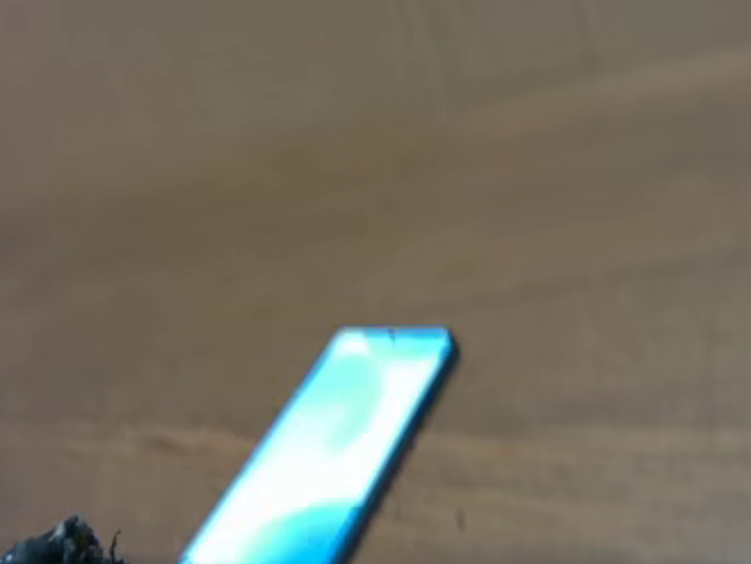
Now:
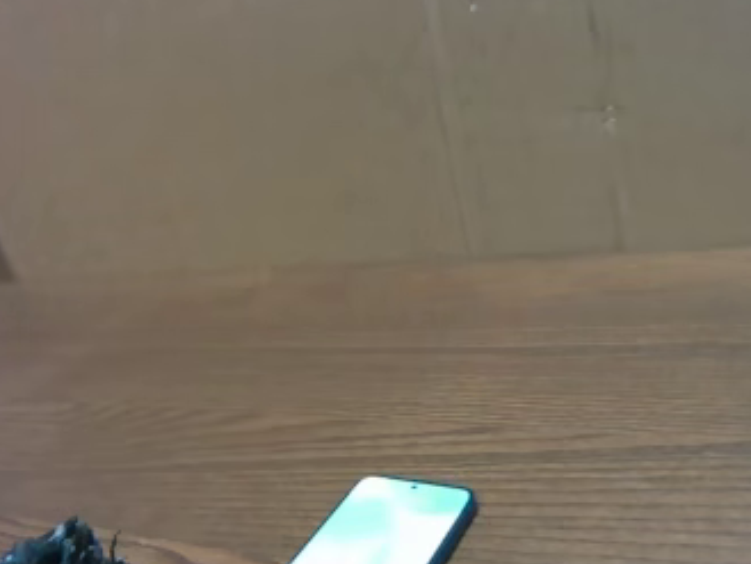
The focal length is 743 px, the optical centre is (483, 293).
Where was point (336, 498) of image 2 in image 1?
[311, 361]
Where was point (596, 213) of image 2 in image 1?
[565, 32]
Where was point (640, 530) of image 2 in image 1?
[631, 352]
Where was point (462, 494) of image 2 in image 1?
[440, 338]
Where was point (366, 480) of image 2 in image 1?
[341, 338]
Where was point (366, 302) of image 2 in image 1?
[333, 164]
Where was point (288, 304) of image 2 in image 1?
[254, 179]
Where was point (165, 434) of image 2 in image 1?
[140, 326]
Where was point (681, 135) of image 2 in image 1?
out of view
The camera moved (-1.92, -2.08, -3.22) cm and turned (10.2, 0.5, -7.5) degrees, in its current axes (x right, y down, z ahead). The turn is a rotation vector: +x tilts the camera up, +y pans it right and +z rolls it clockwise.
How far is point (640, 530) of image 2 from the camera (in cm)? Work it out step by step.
Same point in image 1: (631, 352)
Lens distortion: small
Without the rotation = (631, 352) rotated by (-10.2, -0.5, 7.5) degrees = (611, 507)
Shift in x = 611 − 640 = -29 px
Pixels from centre = 611 − 483 = 128 px
Depth = (focal length × move right − pixels from centre × move ahead) ÷ shift = (743 × (-1.92) − 128 × (-3.22)) ÷ (-29) = (-1426.56 − (-412.16)) ÷ (-29) = -1014.4 ÷ (-29) = 35.0 cm
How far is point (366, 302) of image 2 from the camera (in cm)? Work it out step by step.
Same point in image 1: (333, 164)
Lens distortion: small
Without the rotation = (333, 164) rotated by (-10.2, -0.5, 7.5) degrees = (338, 279)
Shift in x = 338 − 366 = -28 px
Pixels from centre = 338 − 483 = -145 px
Depth = (focal length × move right − pixels from centre × move ahead) ÷ shift = (743 × (-1.92) − (-145) × (-3.22)) ÷ (-28) = (-1426.56 − 466.9) ÷ (-28) = -1893.46 ÷ (-28) = 67.6 cm
